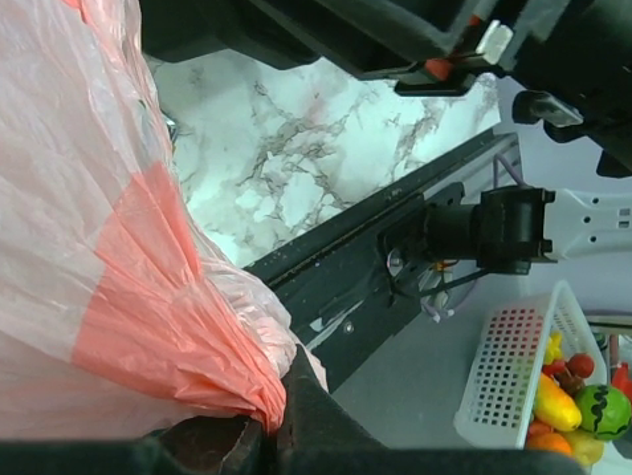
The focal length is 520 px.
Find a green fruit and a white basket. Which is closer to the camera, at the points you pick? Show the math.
Green fruit: pixel (604, 405), depth ~ 74.1 cm
White basket: pixel (492, 418), depth ~ 65.0 cm
Depths: 65.0 < 74.1
Closer: white basket
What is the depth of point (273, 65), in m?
0.288
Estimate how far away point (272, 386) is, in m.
0.103
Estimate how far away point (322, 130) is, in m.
0.463
